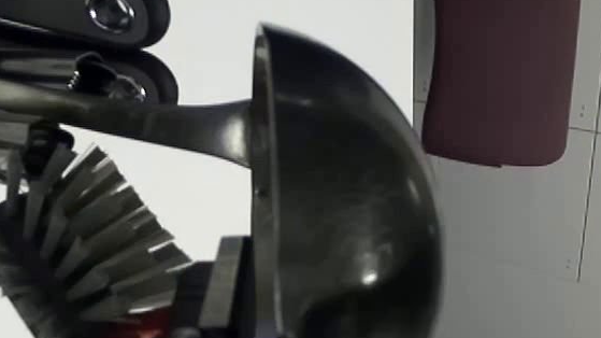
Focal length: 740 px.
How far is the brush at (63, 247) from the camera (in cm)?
17.6
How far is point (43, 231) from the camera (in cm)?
18.1
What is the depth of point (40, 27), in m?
0.201
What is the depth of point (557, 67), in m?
1.285
